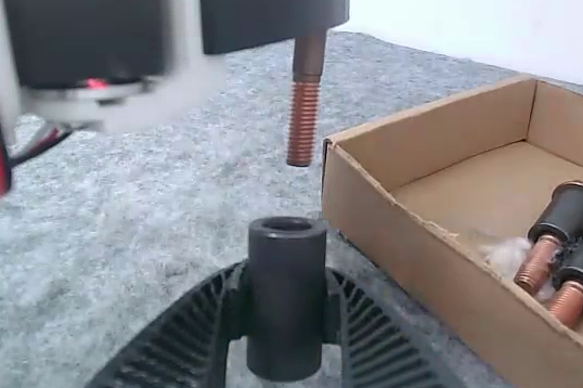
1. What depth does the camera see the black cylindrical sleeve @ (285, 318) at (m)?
0.115m
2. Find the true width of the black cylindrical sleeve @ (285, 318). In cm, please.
1.8cm
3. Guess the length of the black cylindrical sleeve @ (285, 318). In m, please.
0.040m
